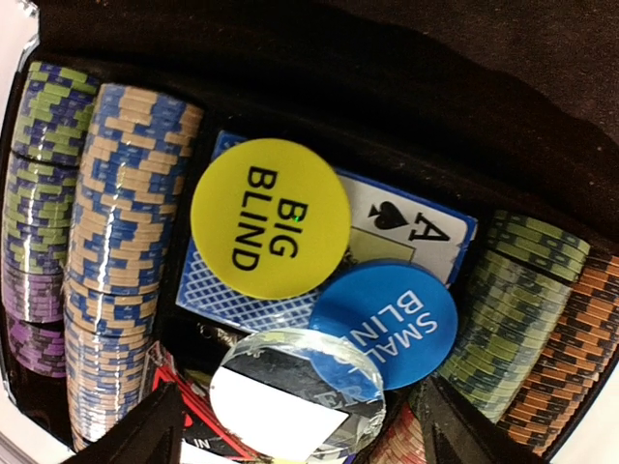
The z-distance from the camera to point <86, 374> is 10.3 cm.
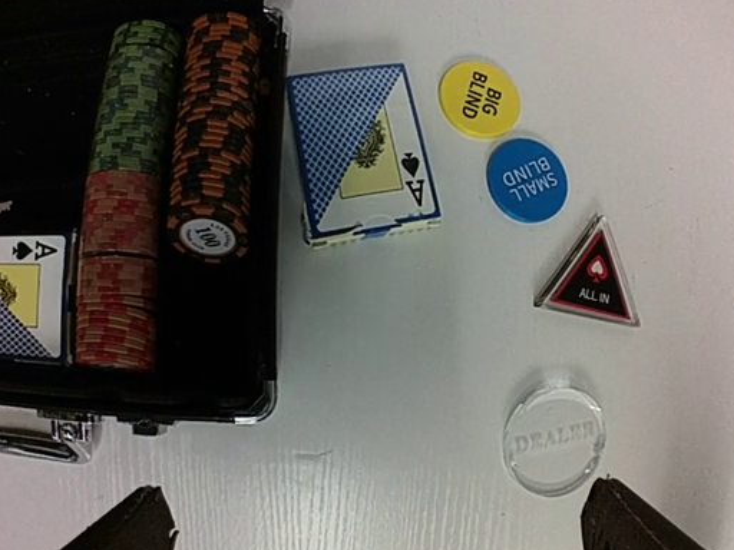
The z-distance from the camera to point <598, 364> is 26.5 cm.
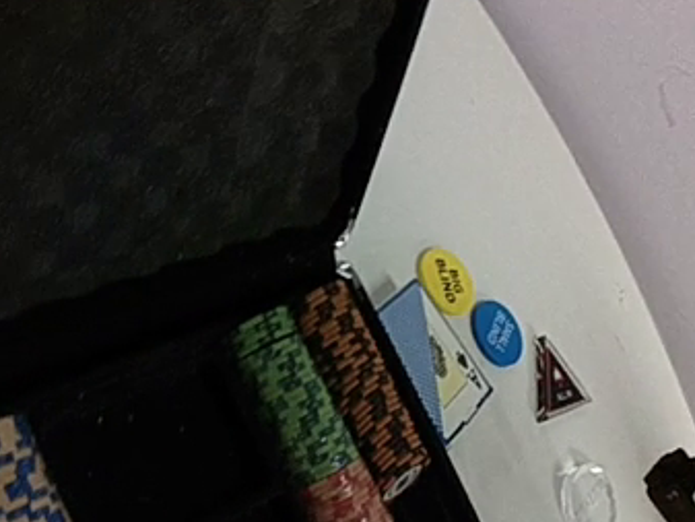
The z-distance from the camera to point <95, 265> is 28.1 cm.
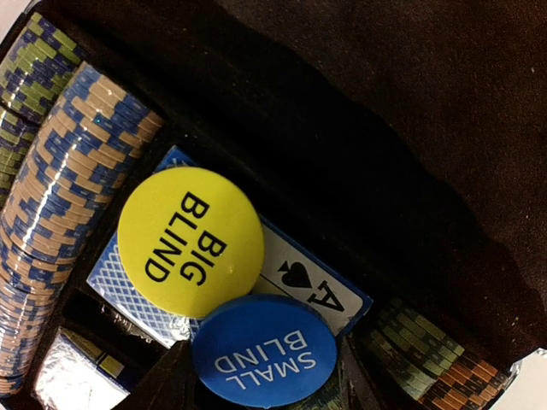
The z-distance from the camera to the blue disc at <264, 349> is 8.8 cm.
